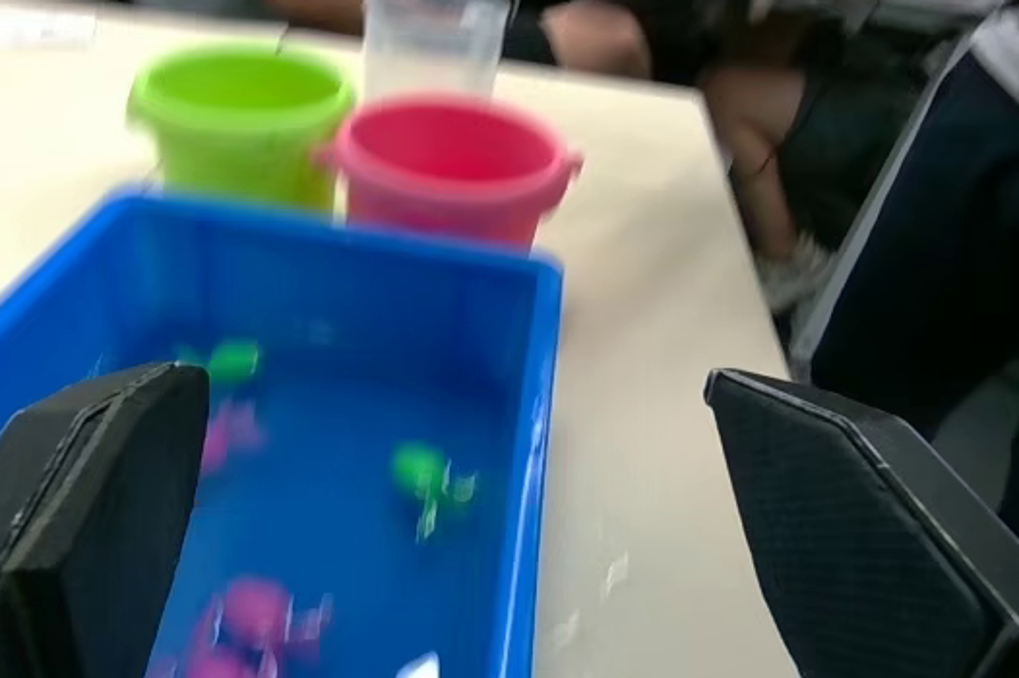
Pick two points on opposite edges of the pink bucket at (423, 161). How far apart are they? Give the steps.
Actual span: about 12.2 cm
Edge pixels: (325, 147), (568, 183)
Span in the image = sqrt((568 - 325)^2 + (183 - 147)^2) = 246 px
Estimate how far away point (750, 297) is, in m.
0.475
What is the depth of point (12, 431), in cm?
7.0
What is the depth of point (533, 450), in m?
0.232
